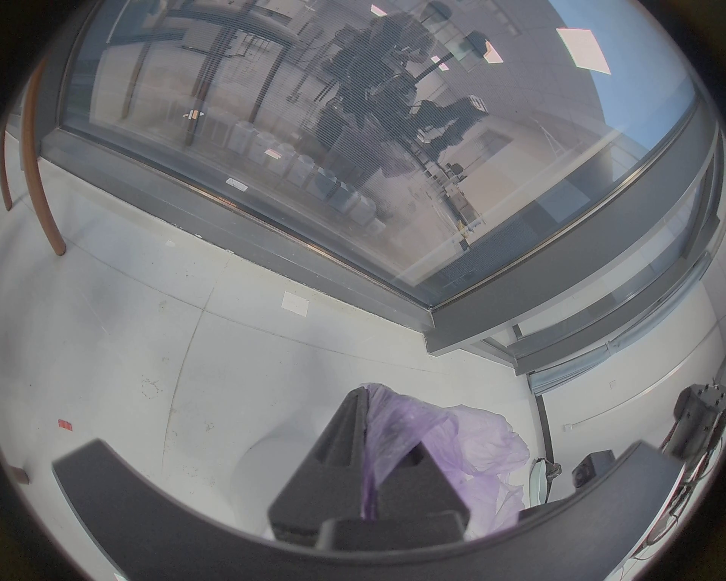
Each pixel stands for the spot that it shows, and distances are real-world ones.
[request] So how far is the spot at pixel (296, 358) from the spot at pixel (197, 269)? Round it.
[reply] 0.26m
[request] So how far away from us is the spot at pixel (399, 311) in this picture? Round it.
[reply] 0.59m
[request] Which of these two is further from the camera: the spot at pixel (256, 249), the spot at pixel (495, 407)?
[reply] the spot at pixel (495, 407)
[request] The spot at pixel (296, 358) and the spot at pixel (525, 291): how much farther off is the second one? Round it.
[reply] 0.09m
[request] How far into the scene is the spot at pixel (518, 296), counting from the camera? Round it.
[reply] 0.46m
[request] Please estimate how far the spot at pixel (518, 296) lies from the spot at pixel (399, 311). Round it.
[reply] 0.35m
